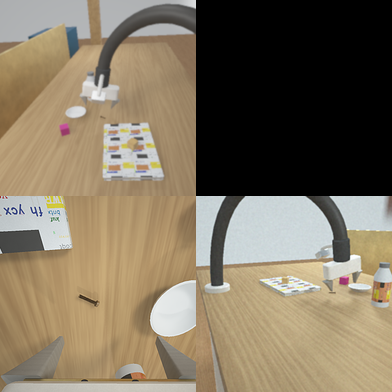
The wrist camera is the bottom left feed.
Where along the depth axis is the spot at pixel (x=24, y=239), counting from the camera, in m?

0.097 m

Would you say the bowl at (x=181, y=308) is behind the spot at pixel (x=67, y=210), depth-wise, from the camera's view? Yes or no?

yes

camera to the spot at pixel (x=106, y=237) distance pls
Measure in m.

0.111 m

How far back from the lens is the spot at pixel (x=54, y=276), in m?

0.124 m

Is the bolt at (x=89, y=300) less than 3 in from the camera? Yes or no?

no

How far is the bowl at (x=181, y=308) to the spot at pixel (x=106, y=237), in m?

0.137 m

